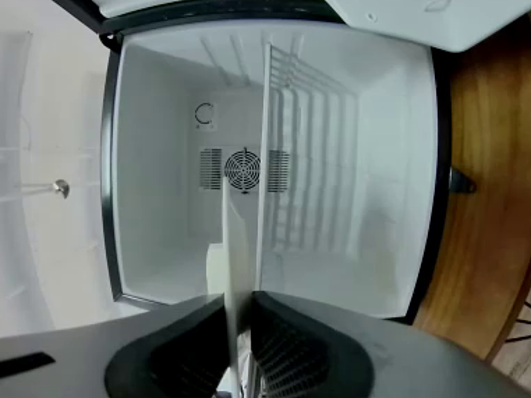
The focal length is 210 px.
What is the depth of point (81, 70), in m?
2.837
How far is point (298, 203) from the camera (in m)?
0.444
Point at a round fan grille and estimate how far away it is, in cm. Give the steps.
Location: (241, 169)
Edge pixels: (241, 150), (241, 189)
Size in the image = 189 - 150 = 39 px
Physical size ~ 8.5 cm
Distance = focal length * physical size / size in the image = 210 * 8.5 / 39 = 45.8 cm
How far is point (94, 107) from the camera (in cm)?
329.7
